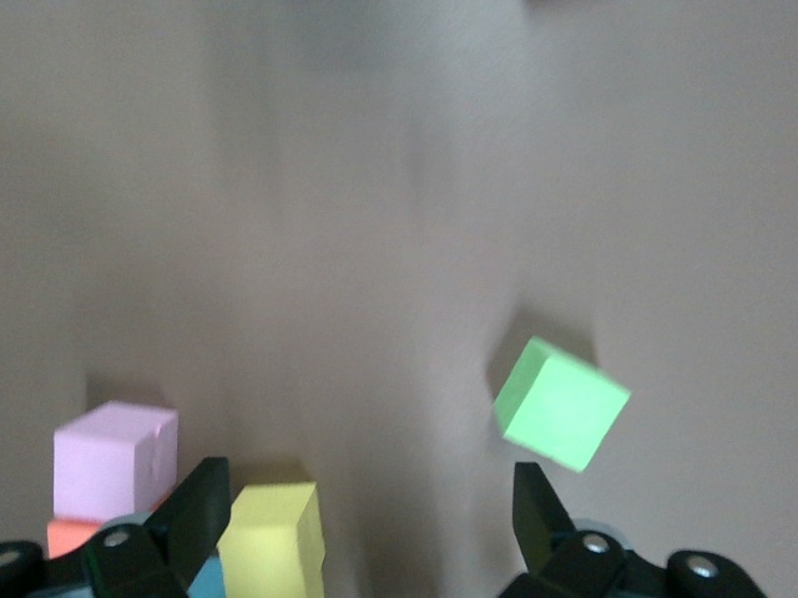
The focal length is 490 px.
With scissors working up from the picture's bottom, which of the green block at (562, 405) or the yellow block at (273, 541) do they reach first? the yellow block
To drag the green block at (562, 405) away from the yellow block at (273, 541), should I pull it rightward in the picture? yes
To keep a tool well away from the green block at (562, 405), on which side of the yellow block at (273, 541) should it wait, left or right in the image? left
